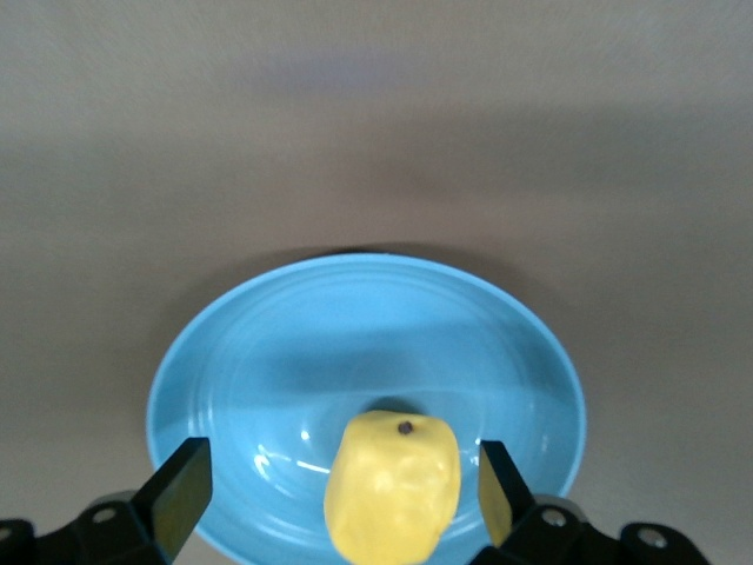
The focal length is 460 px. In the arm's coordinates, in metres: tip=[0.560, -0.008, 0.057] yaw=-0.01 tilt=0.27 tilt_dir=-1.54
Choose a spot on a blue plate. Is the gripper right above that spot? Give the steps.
Blue plate: pixel (322, 340)
Spot straight below the gripper: (353, 372)
Error right in the image ≈ -0.013 m
Error up in the image ≈ 0.017 m
Image right, in the arm's axes = (cos(yaw), sin(yaw)) = (cos(-0.01), sin(-0.01)) = (1.000, -0.010)
Image up, in the arm's axes = (-sin(yaw), cos(yaw)) = (0.010, 1.000)
Move = error right * image right + error up * image up = -0.013 * (1.000, -0.010) + 0.017 * (0.010, 1.000) = (-0.013, 0.017) m
Goal = tip + move = (0.560, -0.008) + (-0.013, 0.017) = (0.547, 0.009) m
Distance to move = sqrt((-0.013)^2 + 0.017^2) = 0.021 m
Lined up (within 0.02 m)? 0.021 >= 0.02, so no
